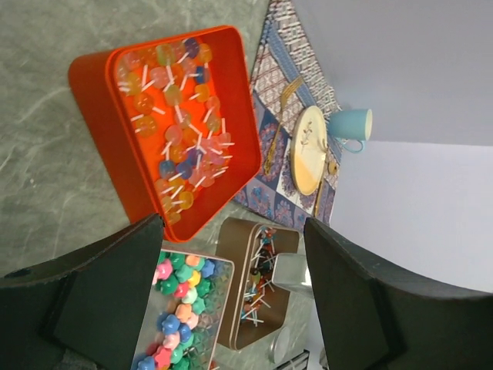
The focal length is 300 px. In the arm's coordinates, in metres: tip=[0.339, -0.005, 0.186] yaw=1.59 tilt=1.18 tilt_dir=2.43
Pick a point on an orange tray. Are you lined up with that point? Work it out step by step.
Orange tray: at (131, 156)
Spot straight below the gripper: (51, 192)
Error right in the image ≈ 0.042 m
Error up in the image ≈ 0.029 m
Image right, in the arm's axes = (cos(yaw), sin(yaw)) = (cos(1.59), sin(1.59)) = (-0.019, 1.000)
Image up, in the arm's axes = (-sin(yaw), cos(yaw)) = (-1.000, -0.019)
Move = error right × image right + error up × image up = 0.042 × (-0.019, 1.000) + 0.029 × (-1.000, -0.019) = (-0.030, 0.041) m
New position = tip + move = (0.339, -0.005) + (-0.030, 0.041) = (0.309, 0.036) m
Distance to move = √((-0.030)² + 0.041²) = 0.051 m
Lined up (within 0.02 m)? 0.051 ≥ 0.02, so no
